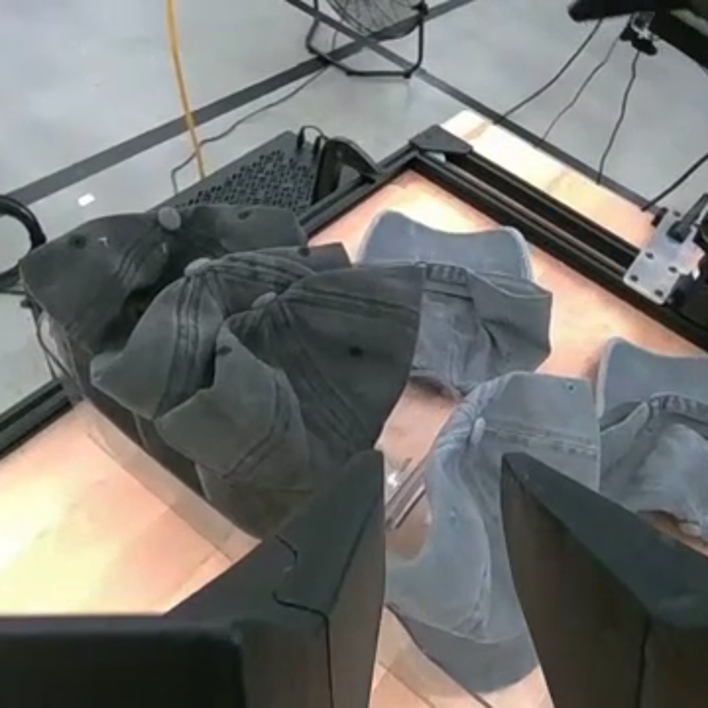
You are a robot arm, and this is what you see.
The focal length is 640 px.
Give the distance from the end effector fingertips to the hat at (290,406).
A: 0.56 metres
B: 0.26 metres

B: 0.26 metres

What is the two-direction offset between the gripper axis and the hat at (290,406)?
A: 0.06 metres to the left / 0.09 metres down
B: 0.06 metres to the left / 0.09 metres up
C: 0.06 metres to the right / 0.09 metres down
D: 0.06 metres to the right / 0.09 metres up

A: 0.06 metres to the left / 0.09 metres down

